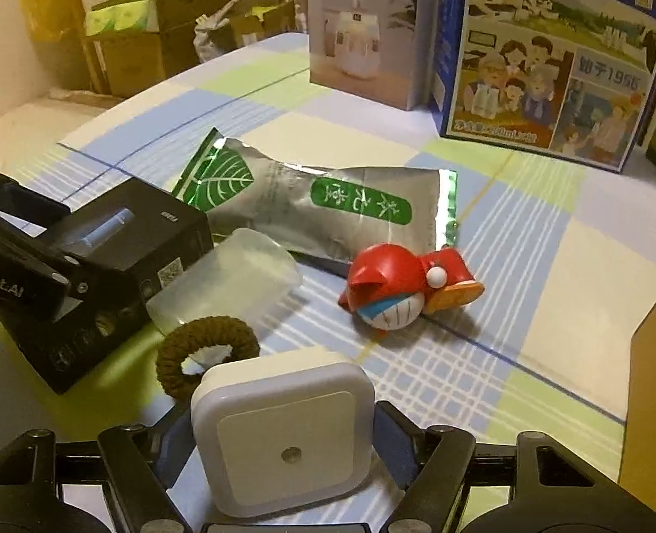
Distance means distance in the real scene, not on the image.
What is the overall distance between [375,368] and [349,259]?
70 mm

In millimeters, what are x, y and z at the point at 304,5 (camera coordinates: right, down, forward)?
(-64, -1029, 1432)

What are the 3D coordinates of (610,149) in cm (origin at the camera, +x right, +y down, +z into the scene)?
(30.3, -13.1, 36.6)

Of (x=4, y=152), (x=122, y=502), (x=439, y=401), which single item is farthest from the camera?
(x=4, y=152)

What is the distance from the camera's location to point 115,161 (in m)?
0.357

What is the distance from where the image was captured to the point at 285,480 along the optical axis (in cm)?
12.2

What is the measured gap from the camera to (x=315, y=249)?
0.255m

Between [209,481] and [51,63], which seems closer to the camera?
[209,481]

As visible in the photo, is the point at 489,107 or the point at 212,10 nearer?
the point at 489,107

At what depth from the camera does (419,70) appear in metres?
0.405

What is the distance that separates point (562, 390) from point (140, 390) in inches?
8.99

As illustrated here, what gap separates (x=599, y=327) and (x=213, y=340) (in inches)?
9.40

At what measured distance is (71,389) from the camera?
189mm

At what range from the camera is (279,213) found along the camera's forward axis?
257 mm

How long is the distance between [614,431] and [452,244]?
151mm

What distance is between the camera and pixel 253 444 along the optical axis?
113 millimetres

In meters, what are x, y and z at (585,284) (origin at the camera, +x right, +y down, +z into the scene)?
(0.185, 0.009, 0.263)

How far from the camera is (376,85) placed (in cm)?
43.2

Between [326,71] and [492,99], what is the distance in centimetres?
19.6

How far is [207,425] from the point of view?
106 millimetres

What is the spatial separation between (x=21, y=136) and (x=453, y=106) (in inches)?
51.76

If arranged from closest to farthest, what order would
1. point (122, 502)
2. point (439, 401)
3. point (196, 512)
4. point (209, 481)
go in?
point (122, 502) → point (209, 481) → point (196, 512) → point (439, 401)

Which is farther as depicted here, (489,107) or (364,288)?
(489,107)
